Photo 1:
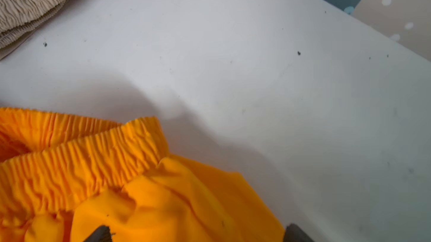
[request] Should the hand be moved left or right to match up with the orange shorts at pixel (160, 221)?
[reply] I'm going with left.
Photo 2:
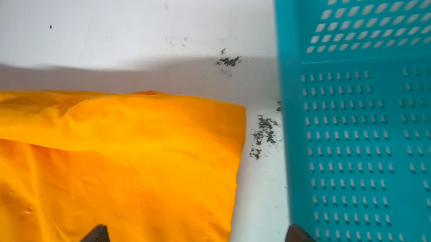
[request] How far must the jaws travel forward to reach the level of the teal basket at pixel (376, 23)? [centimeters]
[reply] 13 centimeters from the fingertips.
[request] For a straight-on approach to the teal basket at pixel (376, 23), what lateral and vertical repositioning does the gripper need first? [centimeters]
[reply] I'd say 16 centimeters right and 8 centimeters up.
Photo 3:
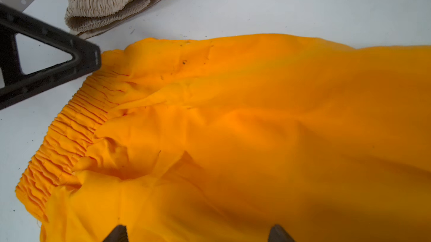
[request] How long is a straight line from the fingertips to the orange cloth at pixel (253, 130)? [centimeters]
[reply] 10 centimeters.
